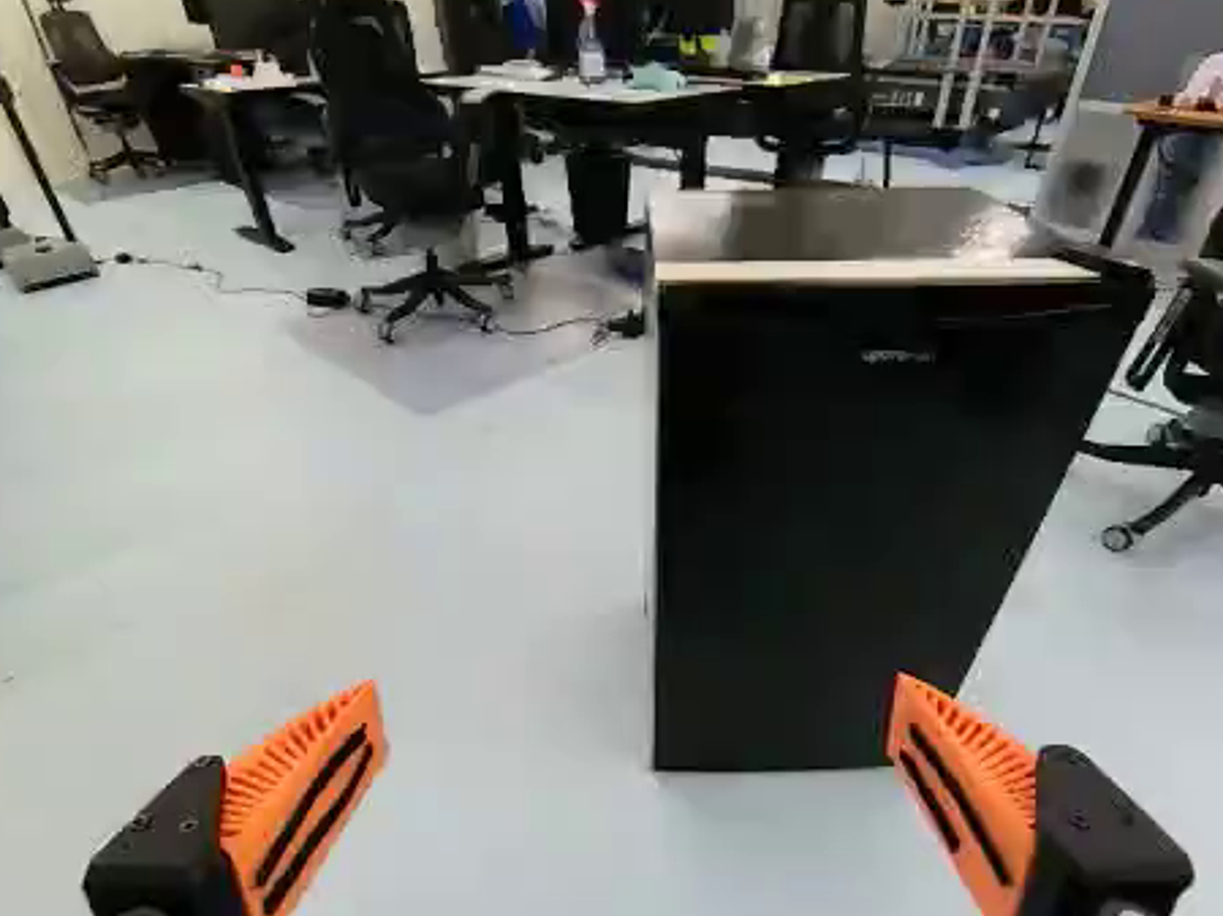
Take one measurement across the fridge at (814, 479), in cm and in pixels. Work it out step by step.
Real span ≈ 46.2 cm
Edges: (654, 480), (1065, 478)
Apparent span = √((1065 - 654)² + (480 - 478)²) = 411 px
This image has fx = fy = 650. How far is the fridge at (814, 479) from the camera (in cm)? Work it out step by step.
Depth = focal length · real span / apparent span = 650 · 46.2 / 411 = 73.1 cm
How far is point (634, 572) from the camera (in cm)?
147.2
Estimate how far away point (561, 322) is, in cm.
261.5
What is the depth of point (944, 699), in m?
0.162
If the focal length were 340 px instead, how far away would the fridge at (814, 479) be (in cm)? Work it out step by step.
Depth = focal length · real span / apparent span = 340 · 46.2 / 411 = 38.2 cm
